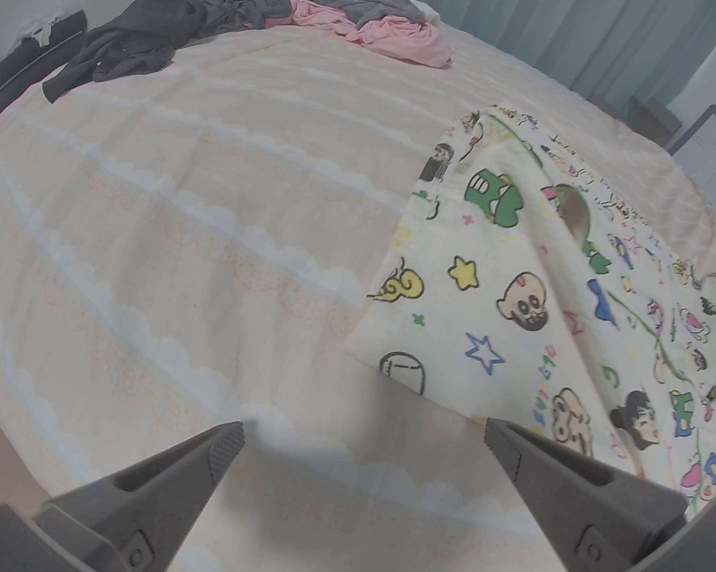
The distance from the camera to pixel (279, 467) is eighty-seven millimetres.
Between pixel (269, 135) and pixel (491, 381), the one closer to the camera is pixel (491, 381).
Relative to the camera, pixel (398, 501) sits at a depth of eighty-eight millimetres.
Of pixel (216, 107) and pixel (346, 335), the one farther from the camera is pixel (216, 107).
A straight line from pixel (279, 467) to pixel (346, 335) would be sixty-three millimetres long.
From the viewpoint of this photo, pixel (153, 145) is one hundred sixty-four millimetres away.
